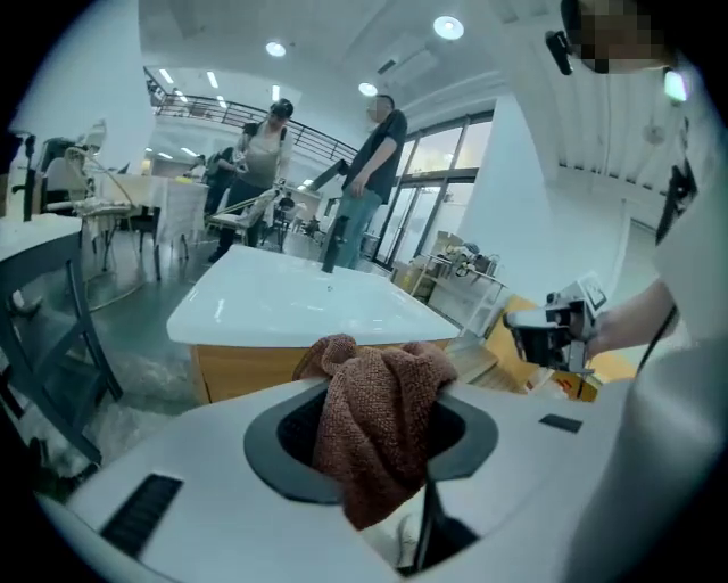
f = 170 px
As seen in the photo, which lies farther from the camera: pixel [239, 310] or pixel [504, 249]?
pixel [504, 249]
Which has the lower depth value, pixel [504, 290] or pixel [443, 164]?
pixel [504, 290]
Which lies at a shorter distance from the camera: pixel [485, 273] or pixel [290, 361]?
pixel [290, 361]
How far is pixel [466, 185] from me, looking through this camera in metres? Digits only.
2.80
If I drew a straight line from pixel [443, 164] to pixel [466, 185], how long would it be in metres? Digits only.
0.92
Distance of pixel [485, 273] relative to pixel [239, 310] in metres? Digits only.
2.13
